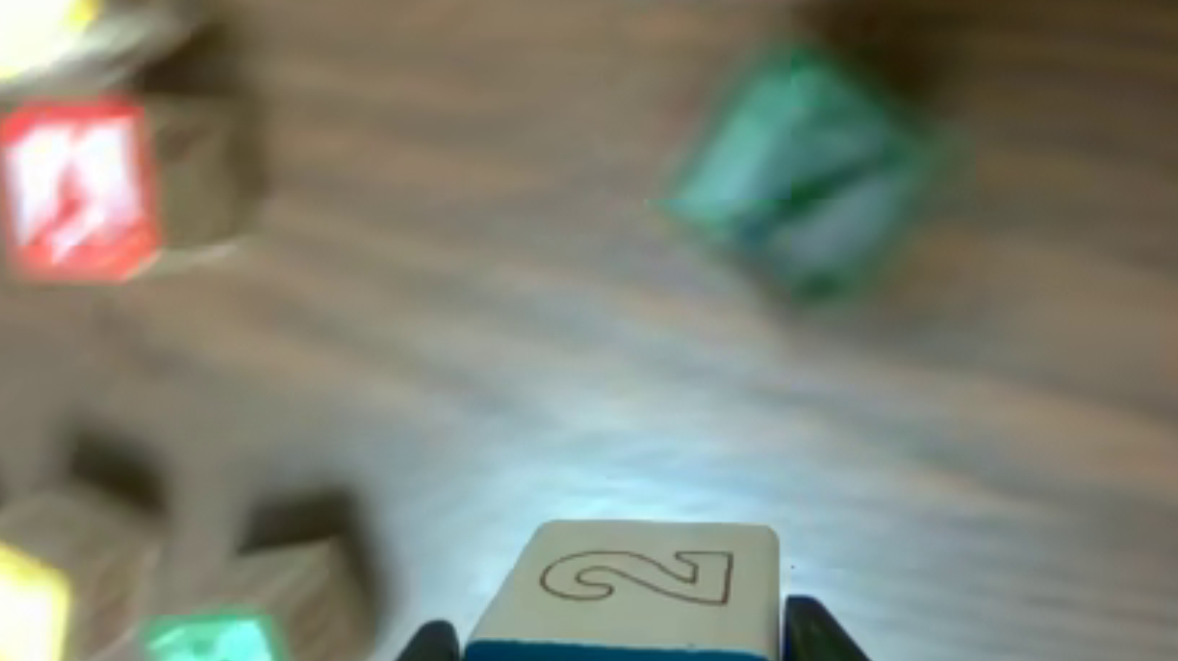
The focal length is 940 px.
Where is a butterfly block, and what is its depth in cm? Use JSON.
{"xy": [122, 186], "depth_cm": 16.6}
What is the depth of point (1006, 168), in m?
0.155
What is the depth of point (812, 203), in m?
0.136
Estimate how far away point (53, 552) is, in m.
0.200
